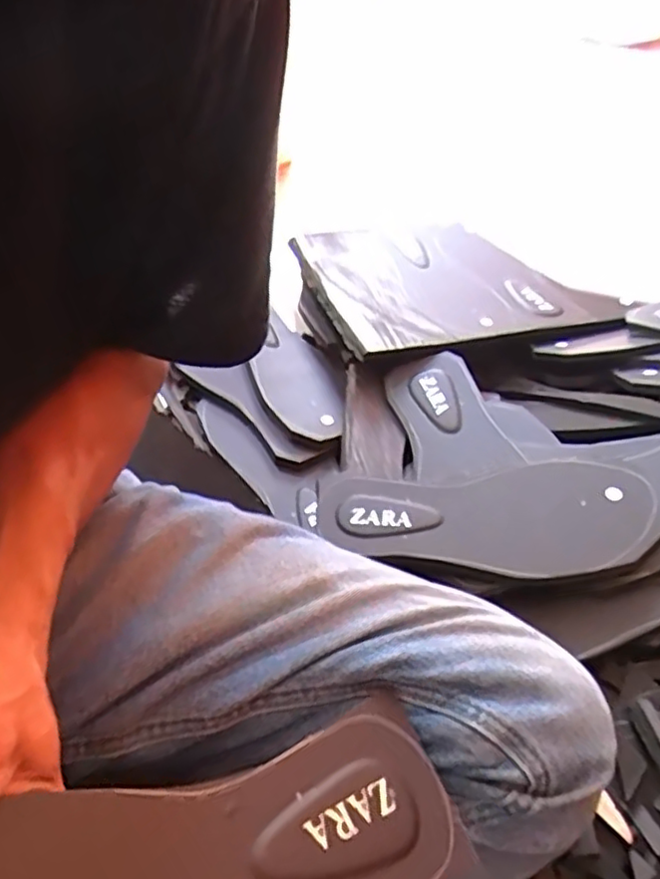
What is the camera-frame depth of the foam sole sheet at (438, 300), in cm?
74.9
